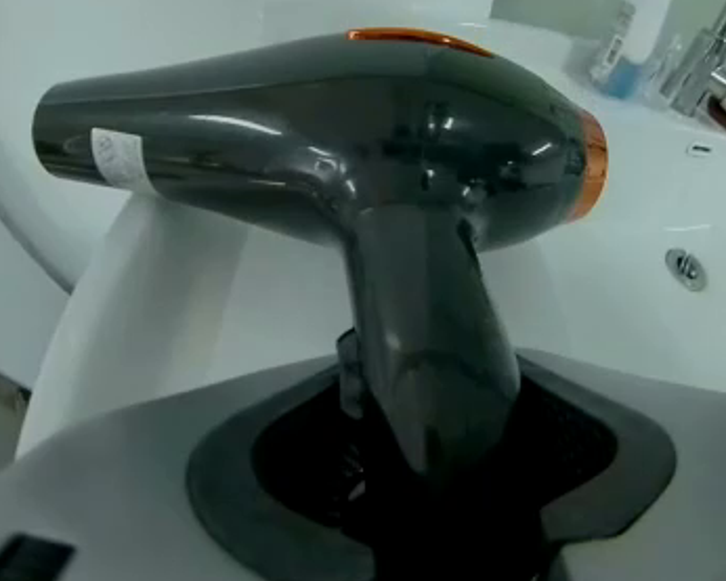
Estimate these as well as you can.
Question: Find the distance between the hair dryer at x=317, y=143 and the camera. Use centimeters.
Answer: approx. 9.0 centimeters

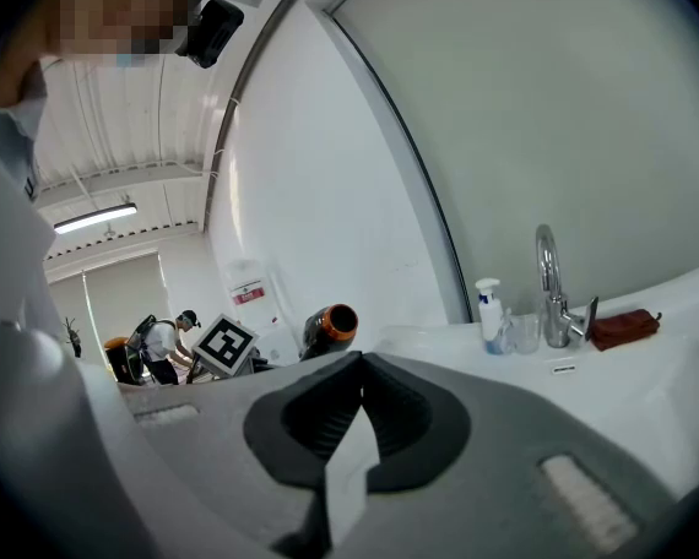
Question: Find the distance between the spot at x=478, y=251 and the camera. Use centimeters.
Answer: approx. 49.5 centimeters

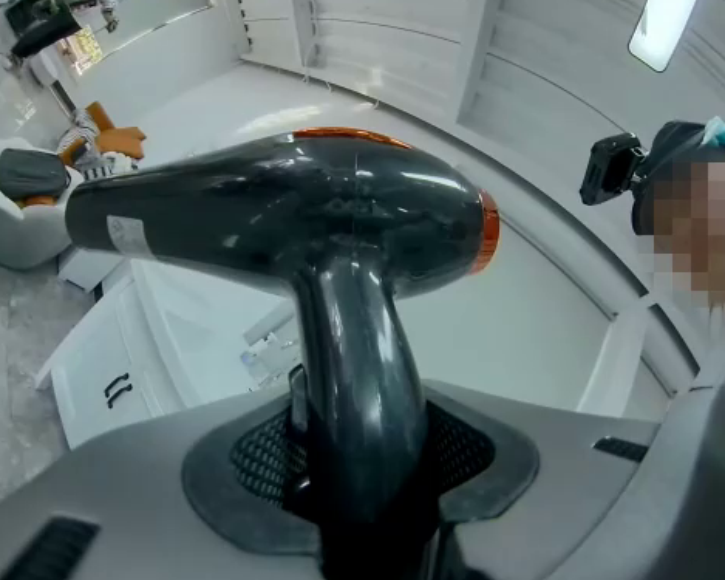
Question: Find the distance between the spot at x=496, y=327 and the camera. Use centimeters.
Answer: approx. 120.4 centimeters

